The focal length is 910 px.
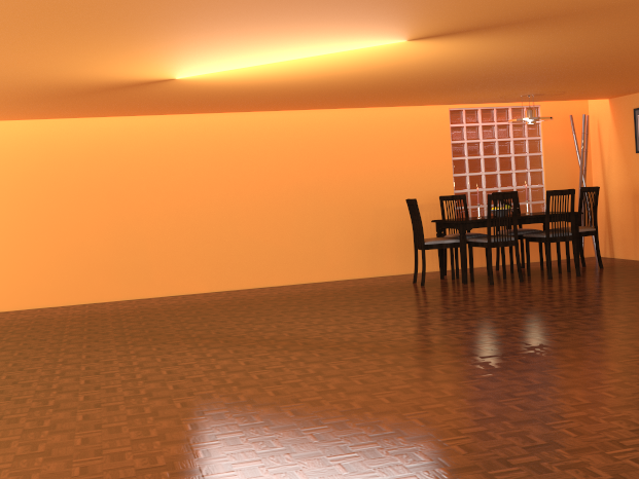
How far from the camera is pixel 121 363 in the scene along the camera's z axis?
5.37 m

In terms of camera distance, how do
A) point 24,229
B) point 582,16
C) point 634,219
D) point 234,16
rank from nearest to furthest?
point 234,16 < point 582,16 < point 24,229 < point 634,219

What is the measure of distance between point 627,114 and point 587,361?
5.49 meters

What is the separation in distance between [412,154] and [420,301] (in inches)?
106

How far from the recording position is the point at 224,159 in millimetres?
9044

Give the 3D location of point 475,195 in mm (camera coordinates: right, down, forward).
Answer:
(1679, -469, 9704)

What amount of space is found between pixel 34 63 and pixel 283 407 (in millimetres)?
2443

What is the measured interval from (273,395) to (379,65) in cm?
256

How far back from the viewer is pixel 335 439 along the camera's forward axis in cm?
339

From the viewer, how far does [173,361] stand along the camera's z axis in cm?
531

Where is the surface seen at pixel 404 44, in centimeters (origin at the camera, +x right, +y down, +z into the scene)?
(48, -110, 509)

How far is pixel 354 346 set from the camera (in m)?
5.34

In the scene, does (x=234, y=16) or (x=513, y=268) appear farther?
(x=513, y=268)

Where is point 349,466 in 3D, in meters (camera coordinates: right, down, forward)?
(0.10, 0.75, 3.05)

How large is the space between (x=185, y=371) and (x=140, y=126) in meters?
4.38

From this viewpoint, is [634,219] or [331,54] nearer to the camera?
[331,54]

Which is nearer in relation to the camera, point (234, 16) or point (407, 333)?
point (234, 16)

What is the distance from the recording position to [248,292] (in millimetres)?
8804

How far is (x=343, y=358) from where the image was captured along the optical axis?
501 centimetres

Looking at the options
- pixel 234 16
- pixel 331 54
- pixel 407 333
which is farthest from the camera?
pixel 407 333

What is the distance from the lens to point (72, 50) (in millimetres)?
4718

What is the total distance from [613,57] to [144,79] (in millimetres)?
3158

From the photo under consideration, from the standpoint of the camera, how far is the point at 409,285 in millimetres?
8448
